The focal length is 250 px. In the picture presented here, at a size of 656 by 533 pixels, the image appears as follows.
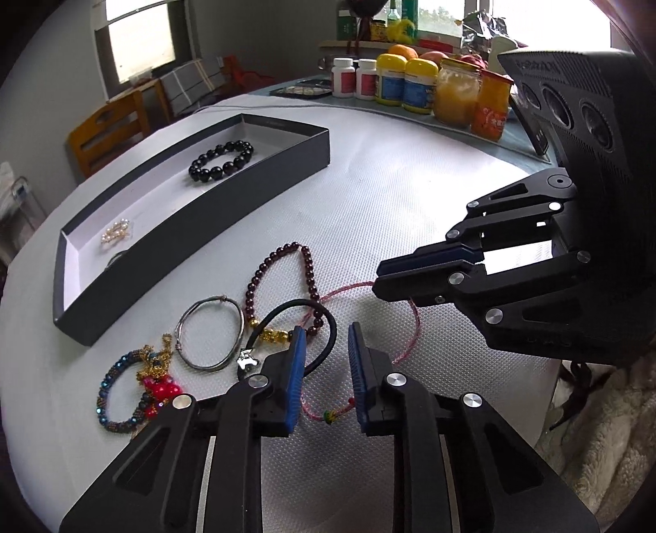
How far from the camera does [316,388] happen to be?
4.72 inches

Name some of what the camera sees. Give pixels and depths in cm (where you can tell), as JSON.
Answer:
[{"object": "dark red bead bracelet", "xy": [306, 263]}, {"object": "black bead bracelet", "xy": [222, 158]}, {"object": "wooden chair", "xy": [111, 131]}, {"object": "dark grey tray", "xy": [205, 230], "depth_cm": 18.0}, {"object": "cord", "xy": [416, 324]}]

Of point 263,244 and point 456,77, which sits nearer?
point 263,244

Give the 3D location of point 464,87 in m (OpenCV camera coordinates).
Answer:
(0.223, -0.300, 0.285)

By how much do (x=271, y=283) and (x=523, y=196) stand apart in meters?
0.164

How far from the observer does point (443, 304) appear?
0.480 ft

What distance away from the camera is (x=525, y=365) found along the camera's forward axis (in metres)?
0.114

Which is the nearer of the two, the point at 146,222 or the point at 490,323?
the point at 490,323

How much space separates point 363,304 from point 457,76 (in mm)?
407

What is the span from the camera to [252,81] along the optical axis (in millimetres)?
925

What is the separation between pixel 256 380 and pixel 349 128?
0.358 metres

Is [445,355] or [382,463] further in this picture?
[445,355]

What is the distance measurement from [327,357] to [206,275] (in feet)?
0.345

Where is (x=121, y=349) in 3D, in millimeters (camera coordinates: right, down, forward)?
(-149, 57, 130)

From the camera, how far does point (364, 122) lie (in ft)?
1.130

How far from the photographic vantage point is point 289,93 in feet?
1.563

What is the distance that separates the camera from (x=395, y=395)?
72 mm

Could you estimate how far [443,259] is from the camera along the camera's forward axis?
11.8cm
